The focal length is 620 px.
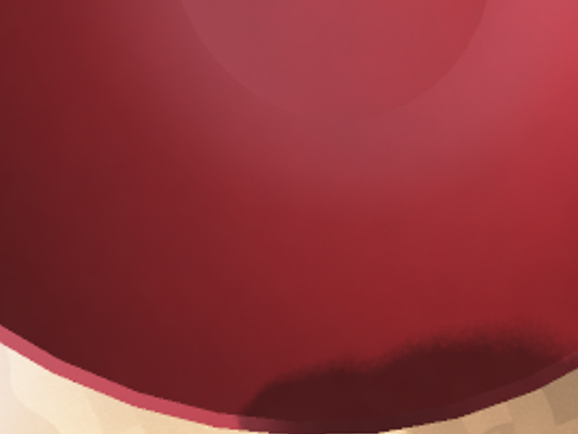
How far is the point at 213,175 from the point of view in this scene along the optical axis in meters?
0.141

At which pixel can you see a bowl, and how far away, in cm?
(312, 50), 13.6 cm

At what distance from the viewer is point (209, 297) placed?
0.422 ft

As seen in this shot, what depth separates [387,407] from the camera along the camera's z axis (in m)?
0.104

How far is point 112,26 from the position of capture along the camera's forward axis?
0.141 metres

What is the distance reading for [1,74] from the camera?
5.20 inches
